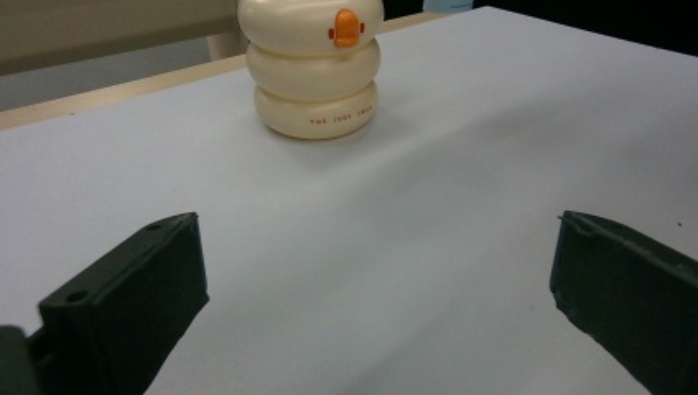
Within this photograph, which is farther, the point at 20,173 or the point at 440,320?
the point at 20,173

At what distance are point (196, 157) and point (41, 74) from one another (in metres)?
1.944

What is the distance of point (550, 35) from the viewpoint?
1.545 ft

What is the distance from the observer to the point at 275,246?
20.6 cm

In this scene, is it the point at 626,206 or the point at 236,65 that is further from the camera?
the point at 236,65

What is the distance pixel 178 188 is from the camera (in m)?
0.243

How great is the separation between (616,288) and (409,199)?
16.3 cm

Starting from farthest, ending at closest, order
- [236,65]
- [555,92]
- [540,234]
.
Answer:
[236,65], [555,92], [540,234]

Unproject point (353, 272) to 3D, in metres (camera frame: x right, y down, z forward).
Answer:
(0.002, 0.040, 0.193)

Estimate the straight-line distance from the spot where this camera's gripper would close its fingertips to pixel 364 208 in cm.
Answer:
11.6

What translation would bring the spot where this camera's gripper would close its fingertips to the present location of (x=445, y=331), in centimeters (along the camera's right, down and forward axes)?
(3.6, 5.5, 5.4)

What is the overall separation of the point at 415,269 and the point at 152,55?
2009 mm

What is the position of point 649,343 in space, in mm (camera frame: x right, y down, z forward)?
(58, 28, 69)

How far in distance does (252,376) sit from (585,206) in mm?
222

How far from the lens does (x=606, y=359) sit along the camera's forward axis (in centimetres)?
15.8

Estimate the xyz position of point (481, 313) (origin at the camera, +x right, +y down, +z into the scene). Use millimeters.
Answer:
(65, 57, 175)

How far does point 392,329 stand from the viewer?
168mm

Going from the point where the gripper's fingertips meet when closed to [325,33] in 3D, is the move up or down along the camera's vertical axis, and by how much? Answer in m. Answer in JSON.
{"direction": "up", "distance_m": 0.111}

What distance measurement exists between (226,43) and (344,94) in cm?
176.0

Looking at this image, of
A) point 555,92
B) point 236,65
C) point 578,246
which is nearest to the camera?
point 578,246

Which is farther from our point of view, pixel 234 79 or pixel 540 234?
pixel 234 79

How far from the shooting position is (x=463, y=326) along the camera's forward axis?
0.556 feet

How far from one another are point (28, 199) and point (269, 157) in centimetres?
15.8

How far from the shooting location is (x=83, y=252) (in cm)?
20.0

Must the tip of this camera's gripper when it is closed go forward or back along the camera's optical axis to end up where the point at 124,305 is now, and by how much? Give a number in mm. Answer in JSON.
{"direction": "back", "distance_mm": 54}

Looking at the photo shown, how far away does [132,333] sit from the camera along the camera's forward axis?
0.202 ft

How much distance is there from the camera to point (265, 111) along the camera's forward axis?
27.9 cm
